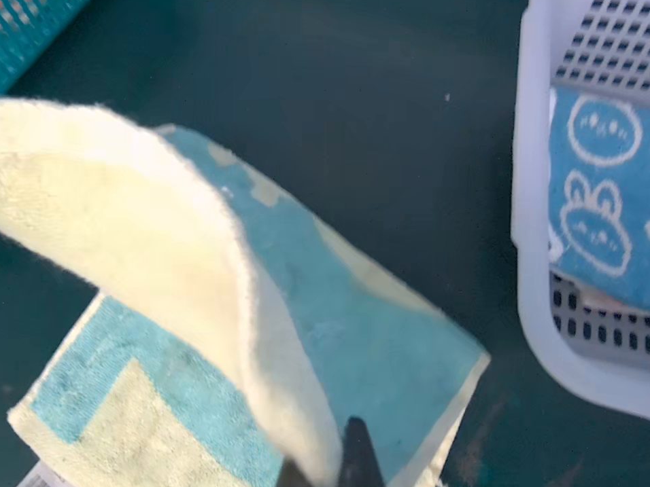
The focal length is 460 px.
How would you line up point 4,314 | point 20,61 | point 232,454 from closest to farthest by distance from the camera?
point 232,454, point 4,314, point 20,61

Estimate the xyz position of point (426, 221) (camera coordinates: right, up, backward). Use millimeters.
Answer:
(74, 17, -339)

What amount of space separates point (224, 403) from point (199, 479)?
4.2 centimetres

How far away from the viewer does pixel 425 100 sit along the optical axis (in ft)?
1.207

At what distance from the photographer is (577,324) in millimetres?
308

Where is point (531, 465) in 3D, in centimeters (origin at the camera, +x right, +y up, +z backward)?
(12.4, -12.3, -29.7)

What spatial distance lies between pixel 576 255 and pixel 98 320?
1.018 feet

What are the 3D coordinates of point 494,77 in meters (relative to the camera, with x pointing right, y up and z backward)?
(0.140, 0.131, -0.375)

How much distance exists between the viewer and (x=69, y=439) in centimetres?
29.5

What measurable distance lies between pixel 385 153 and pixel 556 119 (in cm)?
11.8

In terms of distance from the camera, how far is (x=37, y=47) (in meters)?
0.356

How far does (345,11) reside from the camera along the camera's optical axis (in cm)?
39.4

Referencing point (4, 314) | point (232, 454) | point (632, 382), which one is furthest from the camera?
point (4, 314)

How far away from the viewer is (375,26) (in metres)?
0.389

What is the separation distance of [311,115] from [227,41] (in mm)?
104

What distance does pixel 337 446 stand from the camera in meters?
0.087

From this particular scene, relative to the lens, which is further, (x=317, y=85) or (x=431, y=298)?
(x=317, y=85)

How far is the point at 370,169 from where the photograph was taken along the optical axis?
1.150 feet

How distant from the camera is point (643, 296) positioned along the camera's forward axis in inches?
11.02

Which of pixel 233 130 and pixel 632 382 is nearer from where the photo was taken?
pixel 632 382

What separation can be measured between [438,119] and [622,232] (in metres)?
0.146

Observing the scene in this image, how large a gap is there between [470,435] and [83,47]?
41.8cm

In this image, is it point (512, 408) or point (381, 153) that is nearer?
point (512, 408)
